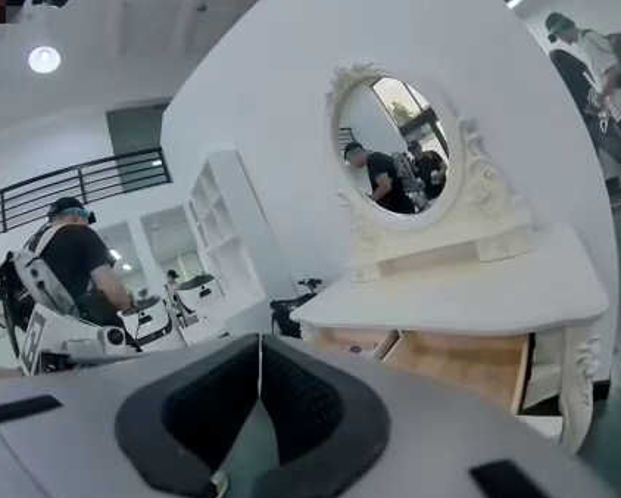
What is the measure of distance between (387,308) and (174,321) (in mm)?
2941

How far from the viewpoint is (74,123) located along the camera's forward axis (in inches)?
92.45

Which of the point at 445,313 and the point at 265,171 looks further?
the point at 265,171

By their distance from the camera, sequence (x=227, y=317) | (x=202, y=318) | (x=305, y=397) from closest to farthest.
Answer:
(x=305, y=397) < (x=227, y=317) < (x=202, y=318)

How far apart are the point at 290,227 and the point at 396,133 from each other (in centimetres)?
86.8

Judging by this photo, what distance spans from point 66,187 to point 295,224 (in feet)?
13.283

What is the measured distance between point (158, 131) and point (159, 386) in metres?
4.940

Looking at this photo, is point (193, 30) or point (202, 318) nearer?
point (202, 318)

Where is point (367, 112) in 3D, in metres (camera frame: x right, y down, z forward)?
(0.249, -0.545, 0.823)

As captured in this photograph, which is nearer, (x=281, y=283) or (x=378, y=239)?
(x=378, y=239)

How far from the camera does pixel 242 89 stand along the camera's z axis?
125.3 centimetres

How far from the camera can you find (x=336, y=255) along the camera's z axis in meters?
1.240

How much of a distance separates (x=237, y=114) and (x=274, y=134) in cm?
45.1

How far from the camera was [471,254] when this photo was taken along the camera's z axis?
2.153 ft

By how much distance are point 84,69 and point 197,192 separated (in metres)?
4.549

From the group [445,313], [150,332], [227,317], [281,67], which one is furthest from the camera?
[150,332]

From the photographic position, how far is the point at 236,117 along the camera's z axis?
142.1cm

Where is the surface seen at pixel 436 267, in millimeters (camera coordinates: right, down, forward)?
(449, 69, 773)

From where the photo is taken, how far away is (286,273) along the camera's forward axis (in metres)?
1.635

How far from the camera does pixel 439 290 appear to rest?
0.626 meters

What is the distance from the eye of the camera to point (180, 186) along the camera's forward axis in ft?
9.736

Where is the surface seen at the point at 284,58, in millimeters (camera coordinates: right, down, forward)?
(-94, -994, 931)

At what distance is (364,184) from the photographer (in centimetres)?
97.7
